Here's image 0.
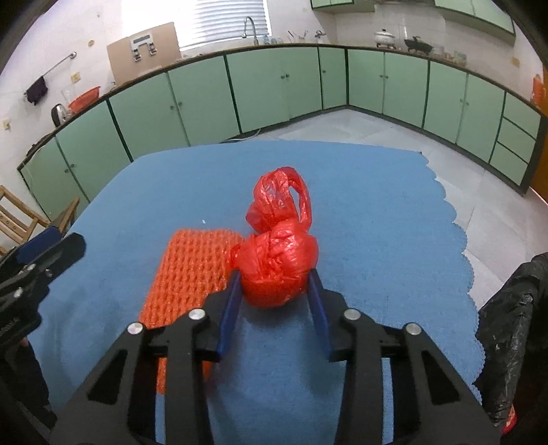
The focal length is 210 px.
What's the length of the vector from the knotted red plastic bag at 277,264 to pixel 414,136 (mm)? 1942
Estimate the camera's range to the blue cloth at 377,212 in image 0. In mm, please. 181
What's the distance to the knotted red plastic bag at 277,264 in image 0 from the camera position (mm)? 115
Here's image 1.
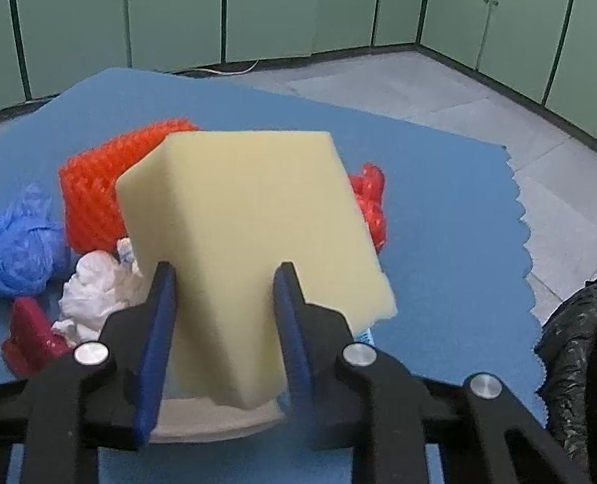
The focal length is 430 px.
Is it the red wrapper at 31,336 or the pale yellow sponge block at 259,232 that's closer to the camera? pale yellow sponge block
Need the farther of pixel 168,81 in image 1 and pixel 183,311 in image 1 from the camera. pixel 168,81 in image 1
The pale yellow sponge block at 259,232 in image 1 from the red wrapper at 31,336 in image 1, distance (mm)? 162
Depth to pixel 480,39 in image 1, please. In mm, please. 2000
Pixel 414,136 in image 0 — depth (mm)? 1424
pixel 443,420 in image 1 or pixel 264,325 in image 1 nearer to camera pixel 443,420 in image 1
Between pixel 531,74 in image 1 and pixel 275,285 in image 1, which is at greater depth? pixel 531,74 in image 1
